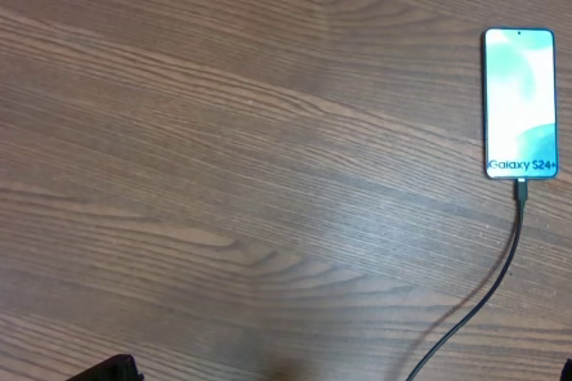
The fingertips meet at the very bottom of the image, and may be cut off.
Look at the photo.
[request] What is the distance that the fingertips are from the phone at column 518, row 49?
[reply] Straight-line range from the fingertips to the phone: 439 mm.
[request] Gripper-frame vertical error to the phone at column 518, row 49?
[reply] For the arm to point straight at the phone at column 518, row 49, its up/down shift in the gripper's own frame is 53 mm up.
